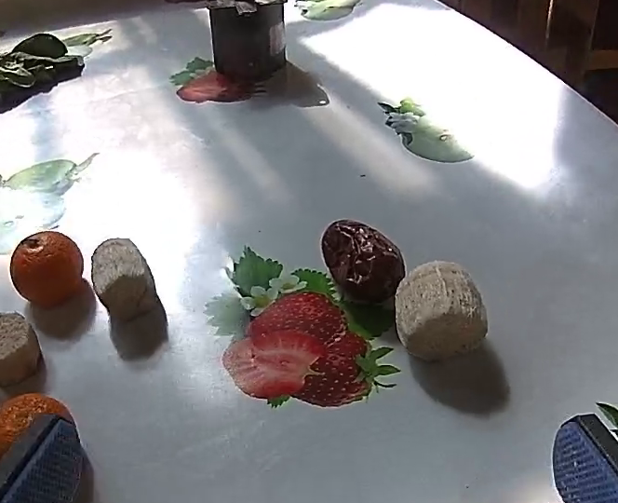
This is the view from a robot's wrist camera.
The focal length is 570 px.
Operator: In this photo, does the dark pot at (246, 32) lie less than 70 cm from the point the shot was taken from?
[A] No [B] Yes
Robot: [B]
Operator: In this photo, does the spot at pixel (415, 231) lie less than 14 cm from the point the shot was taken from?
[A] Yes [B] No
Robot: [B]
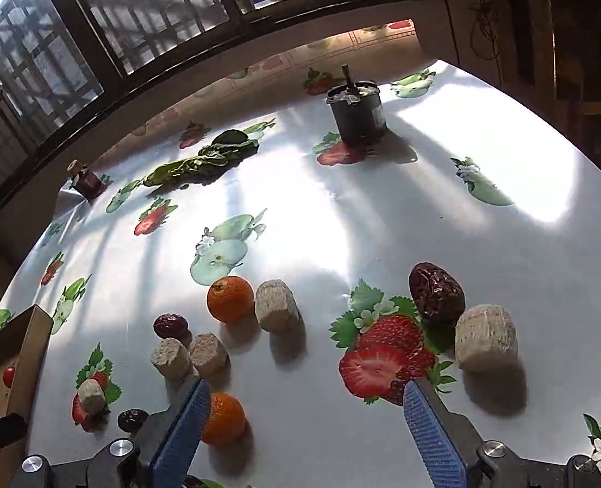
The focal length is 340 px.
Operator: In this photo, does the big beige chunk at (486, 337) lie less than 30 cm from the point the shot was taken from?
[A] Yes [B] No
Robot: [A]
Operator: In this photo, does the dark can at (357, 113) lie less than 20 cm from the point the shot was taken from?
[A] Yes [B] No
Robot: [B]
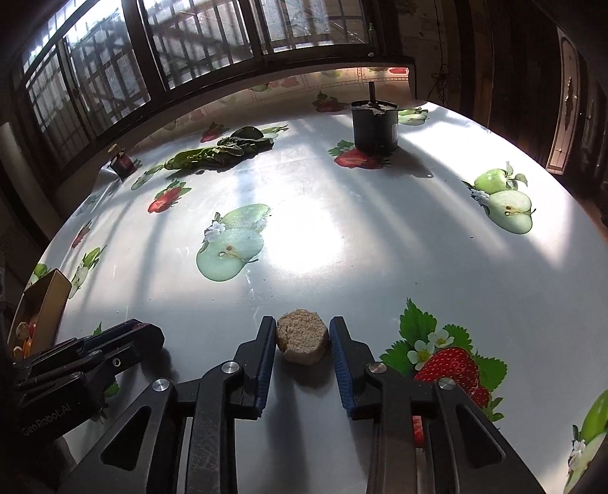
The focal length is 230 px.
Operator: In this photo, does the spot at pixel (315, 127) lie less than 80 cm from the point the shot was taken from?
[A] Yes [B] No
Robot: [A]
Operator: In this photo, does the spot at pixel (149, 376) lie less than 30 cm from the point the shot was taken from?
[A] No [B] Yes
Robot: [B]
